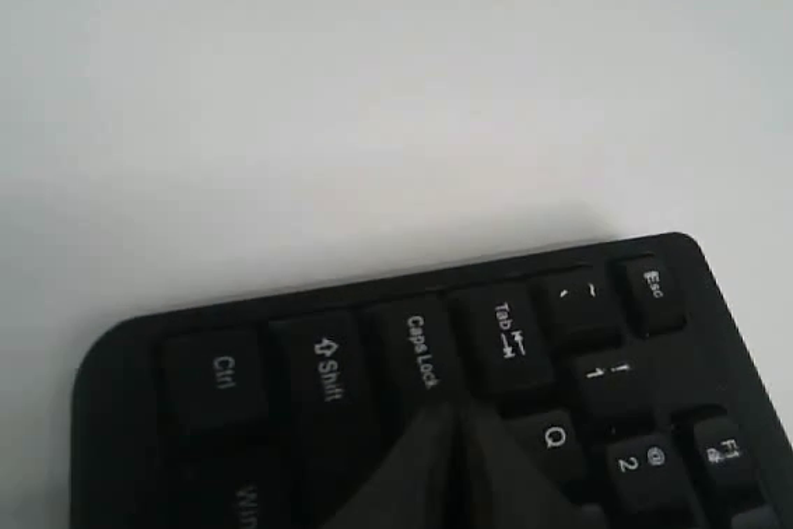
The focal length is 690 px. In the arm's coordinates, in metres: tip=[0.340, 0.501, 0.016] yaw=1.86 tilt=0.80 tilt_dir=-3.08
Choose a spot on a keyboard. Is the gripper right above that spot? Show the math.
Keyboard: at (231, 421)
Going straight down, the gripper lands at: (423, 507)
Error right in the image ≈ -0.038 m
Error up in the image ≈ 0.011 m
Image right, in the arm's axes = (cos(yaw), sin(yaw)) = (cos(1.86), sin(1.86)) = (-0.285, 0.958)
Image up, in the arm's axes = (-sin(yaw), cos(yaw)) = (-0.958, -0.285)
Move = error right · image right + error up · image up = -0.038 · (-0.285, 0.958) + 0.011 · (-0.958, -0.285) = (0.000, -0.040) m
Goal = tip + move = (0.340, 0.501) + (0.000, -0.040) = (0.340, 0.461) m
Distance to move = √(0.000² + (-0.040)²) = 0.040 m
Lined up (within 0.02 m)? 0.040 ≥ 0.02, so no
